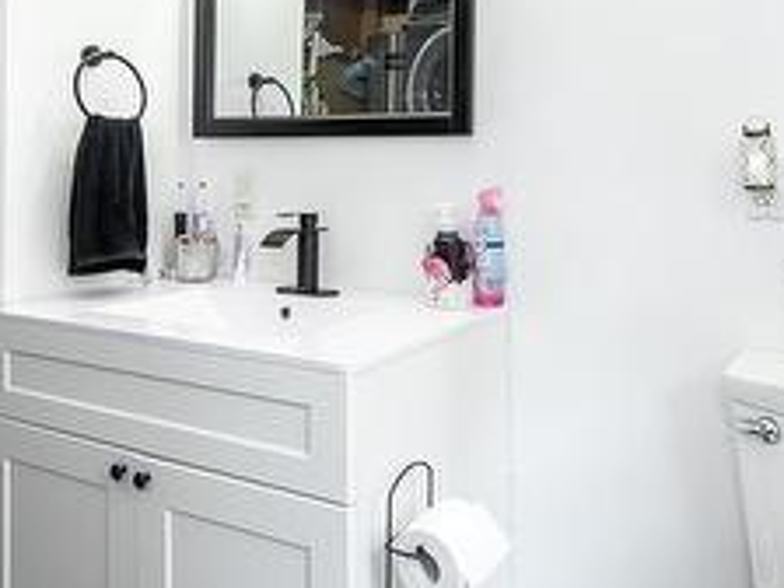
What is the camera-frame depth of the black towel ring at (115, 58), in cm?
170.6
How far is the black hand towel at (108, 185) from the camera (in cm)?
165.8
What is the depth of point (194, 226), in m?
1.846
